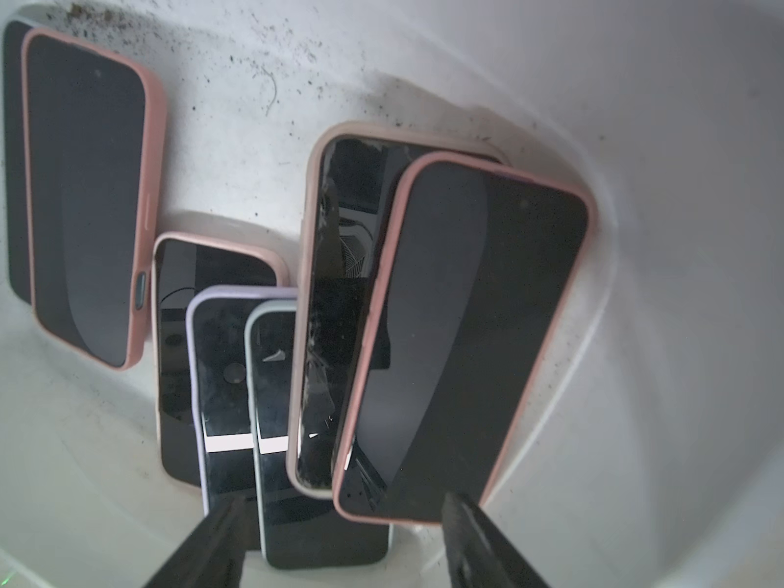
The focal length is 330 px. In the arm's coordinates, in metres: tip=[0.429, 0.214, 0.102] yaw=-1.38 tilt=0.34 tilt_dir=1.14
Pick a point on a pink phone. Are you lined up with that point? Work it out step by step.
Pink phone: pixel (197, 262)
Going straight down, the gripper lands at: (380, 407)
Error right in the picture ~ -0.104 m
Error up in the picture ~ 0.049 m
Picture right, in the arm's axes = (cos(yaw), sin(yaw)) = (cos(-1.38), sin(-1.38)) = (0.190, -0.982)
Picture up, in the arm's axes = (-sin(yaw), cos(yaw)) = (0.982, 0.190)
Move = error right * picture right + error up * picture up = -0.104 * (0.190, -0.982) + 0.049 * (0.982, 0.190) = (0.028, 0.111) m
Target = tip + move = (0.429, 0.214) + (0.028, 0.111) = (0.457, 0.325) m
Length of the move = sqrt(0.028**2 + 0.111**2) = 0.114 m
Lined up (within 0.02 m)? 0.114 >= 0.02, so no
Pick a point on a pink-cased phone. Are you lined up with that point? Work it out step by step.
Pink-cased phone: pixel (397, 217)
Going straight down, the gripper lands at: (380, 407)
Error right in the picture ~ 0.004 m
Error up in the picture ~ 0.073 m
Picture right, in the arm's axes = (cos(yaw), sin(yaw)) = (cos(-1.38), sin(-1.38)) = (0.190, -0.982)
Picture up, in the arm's axes = (-sin(yaw), cos(yaw)) = (0.982, 0.190)
Move = error right * picture right + error up * picture up = 0.004 * (0.190, -0.982) + 0.073 * (0.982, 0.190) = (0.072, 0.010) m
Target = tip + move = (0.429, 0.214) + (0.072, 0.010) = (0.501, 0.224) m
Length of the move = sqrt(0.072**2 + 0.010**2) = 0.073 m
Lined up (within 0.02 m)? 0.073 >= 0.02, so no
